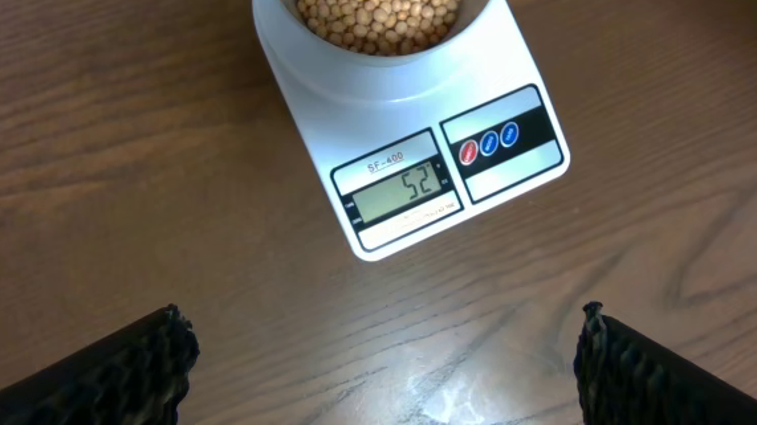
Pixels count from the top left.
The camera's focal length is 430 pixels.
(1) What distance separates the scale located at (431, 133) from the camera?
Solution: 0.264 meters.
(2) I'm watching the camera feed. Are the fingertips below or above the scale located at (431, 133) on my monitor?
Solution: Below.
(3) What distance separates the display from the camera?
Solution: 0.263 meters.
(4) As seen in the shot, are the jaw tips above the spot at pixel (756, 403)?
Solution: Yes.
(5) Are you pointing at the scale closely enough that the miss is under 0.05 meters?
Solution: Yes.
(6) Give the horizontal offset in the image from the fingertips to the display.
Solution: Right 0.013 meters.
